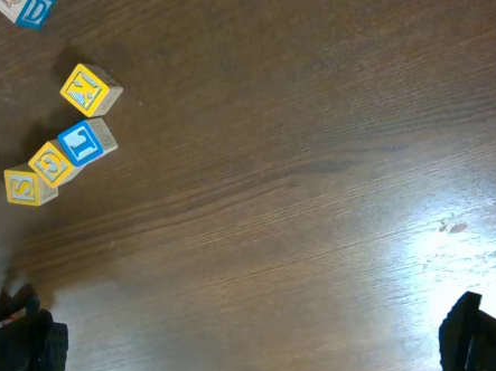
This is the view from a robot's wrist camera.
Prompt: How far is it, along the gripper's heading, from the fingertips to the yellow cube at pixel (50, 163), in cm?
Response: 21.9 centimetres

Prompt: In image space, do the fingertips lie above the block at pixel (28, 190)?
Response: no

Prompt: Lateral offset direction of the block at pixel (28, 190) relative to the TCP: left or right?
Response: left

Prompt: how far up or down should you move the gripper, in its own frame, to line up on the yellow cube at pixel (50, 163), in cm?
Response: down 2.8 centimetres

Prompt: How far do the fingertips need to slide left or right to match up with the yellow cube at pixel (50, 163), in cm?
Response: left 15.8 centimetres

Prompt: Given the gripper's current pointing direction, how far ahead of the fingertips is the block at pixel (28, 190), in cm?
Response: 21.8 centimetres

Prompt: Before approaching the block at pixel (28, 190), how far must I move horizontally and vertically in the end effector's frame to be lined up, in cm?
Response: left 18.3 centimetres / down 5.3 centimetres

